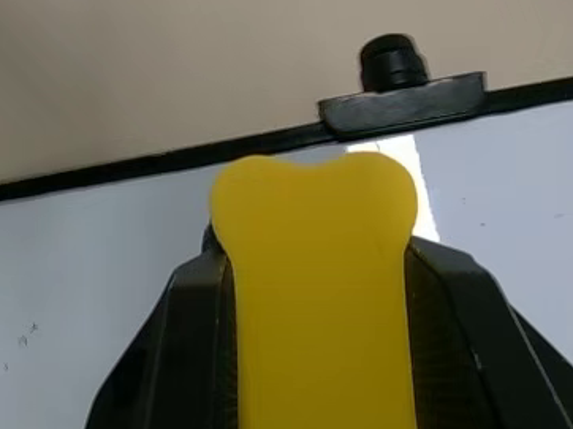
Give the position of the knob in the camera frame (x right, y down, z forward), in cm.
[2.5, -2.6, 11.2]
